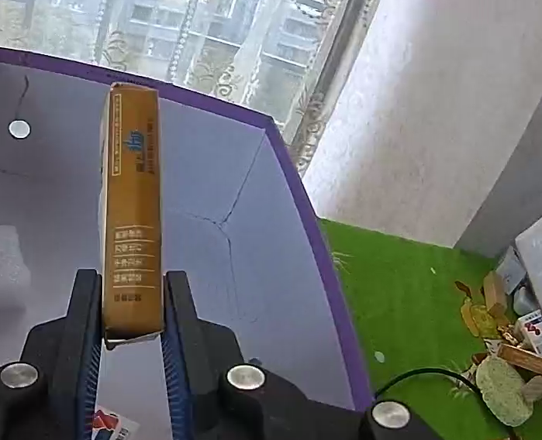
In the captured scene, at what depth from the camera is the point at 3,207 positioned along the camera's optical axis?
335 millimetres

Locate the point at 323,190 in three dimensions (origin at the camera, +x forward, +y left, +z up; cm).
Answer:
(100.9, -11.2, 5.8)

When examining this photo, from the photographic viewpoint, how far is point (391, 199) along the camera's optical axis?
2.527 feet

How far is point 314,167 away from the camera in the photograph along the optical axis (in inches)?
41.97

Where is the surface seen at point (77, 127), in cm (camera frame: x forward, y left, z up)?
(36.0, 15.6, 7.5)

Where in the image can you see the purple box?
[322,246]

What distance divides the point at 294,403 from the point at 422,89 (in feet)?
2.422

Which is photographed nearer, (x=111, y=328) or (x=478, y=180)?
(x=111, y=328)

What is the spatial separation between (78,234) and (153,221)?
273mm

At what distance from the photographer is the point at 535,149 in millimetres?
543

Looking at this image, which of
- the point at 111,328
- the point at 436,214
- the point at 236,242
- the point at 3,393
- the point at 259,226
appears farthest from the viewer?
the point at 436,214

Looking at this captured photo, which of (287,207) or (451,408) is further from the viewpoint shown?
(451,408)

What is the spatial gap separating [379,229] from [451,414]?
0.440 metres

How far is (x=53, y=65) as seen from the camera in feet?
1.088

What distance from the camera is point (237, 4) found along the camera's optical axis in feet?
2.313

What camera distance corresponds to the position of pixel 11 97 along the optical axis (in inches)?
13.06

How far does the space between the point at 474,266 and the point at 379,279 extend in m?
0.202

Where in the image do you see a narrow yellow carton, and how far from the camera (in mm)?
(133,215), 106 mm

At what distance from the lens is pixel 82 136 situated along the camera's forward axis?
1.197 ft
